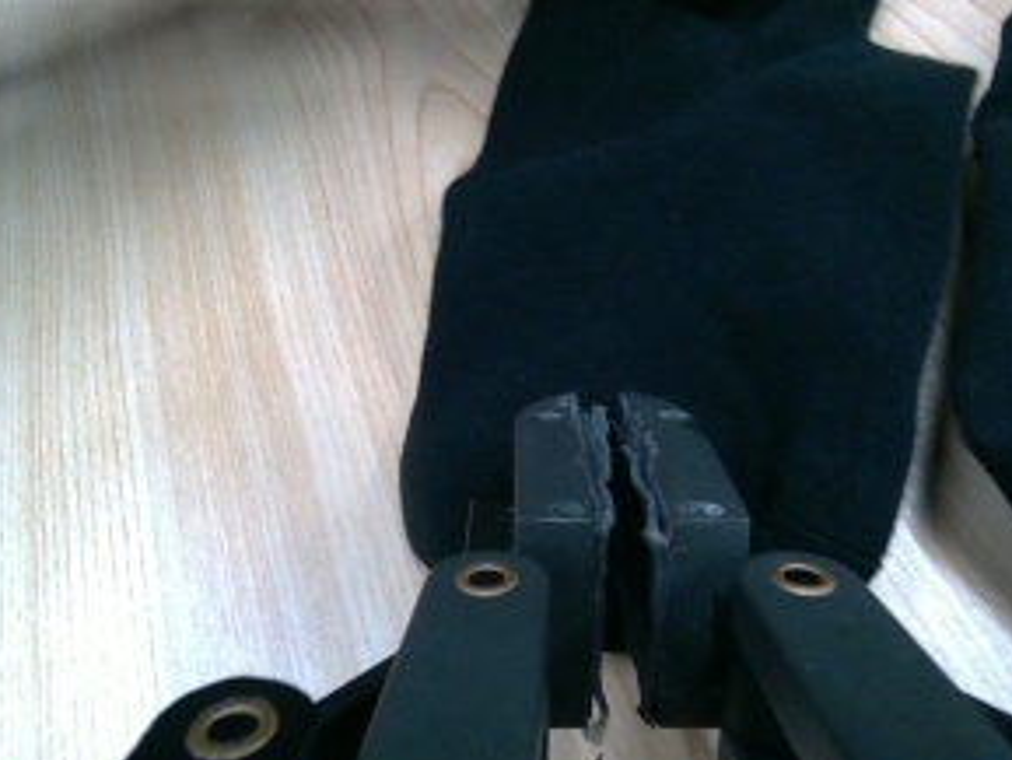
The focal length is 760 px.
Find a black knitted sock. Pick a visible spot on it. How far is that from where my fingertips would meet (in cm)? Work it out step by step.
Where the fingertips would meet: at (598, 464), depth ~ 11.2 cm
Black knitted sock: at (702, 204), depth ~ 11.7 cm
Forward = object depth - fingertip depth = 11.7 - 11.2 = 0.5 cm
Right of the fingertips ~ 1.6 cm
Down from the fingertips ~ -3.9 cm
Straight-line distance = sqrt(forward**2 + right**2 + down**2) = sqrt(0.5**2 + 1.6**2 + (-3.9)**2) = 4.2 cm
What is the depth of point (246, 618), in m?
0.120
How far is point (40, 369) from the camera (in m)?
0.153
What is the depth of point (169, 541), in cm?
12.9
